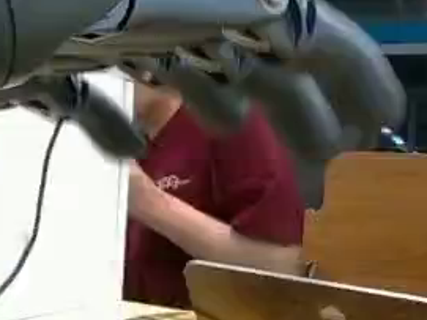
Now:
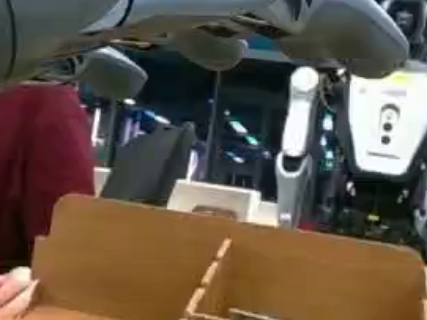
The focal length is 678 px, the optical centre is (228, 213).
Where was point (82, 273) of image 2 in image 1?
[374, 248]
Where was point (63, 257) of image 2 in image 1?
[346, 230]
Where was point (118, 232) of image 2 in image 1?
[419, 192]
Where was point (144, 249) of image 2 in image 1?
out of view
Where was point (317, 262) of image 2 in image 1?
out of view
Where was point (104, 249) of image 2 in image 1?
[398, 216]
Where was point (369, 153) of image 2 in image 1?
out of view
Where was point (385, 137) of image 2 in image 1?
out of view
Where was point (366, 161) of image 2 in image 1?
out of view
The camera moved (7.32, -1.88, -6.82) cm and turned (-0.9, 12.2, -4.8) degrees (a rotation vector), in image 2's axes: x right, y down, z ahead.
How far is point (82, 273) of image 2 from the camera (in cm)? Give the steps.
Same point in image 1: (374, 248)
Lens distortion: small
Corrected for the turn = (374, 248) rotated by (0.9, -12.2, 4.8) degrees = (225, 242)
Parallax in x = 225 - 82 = 143 px
Pixels from centre = 225 - 228 = -3 px
Depth = (focal length * move right - pixels from centre * move ahead) / parallax = (678 * 7.32 - (-3) * (-6.82)) / 143 = (4962.96 - 20.46) / 143 = 4942.5 / 143 = 34.6 cm
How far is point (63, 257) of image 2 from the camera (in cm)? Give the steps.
Same point in image 1: (346, 230)
Lens distortion: small
Corrected for the turn = (346, 230) rotated by (0.9, -12.2, 4.8) degrees = (199, 223)
Parallax in x = 199 - 63 = 136 px
Pixels from centre = 199 - 228 = -29 px
Depth = (focal length * move right - pixels from centre * move ahead) / parallax = (678 * 7.32 - (-29) * (-6.82)) / 136 = (4962.96 - 197.78) / 136 = 4765.18 / 136 = 35.0 cm
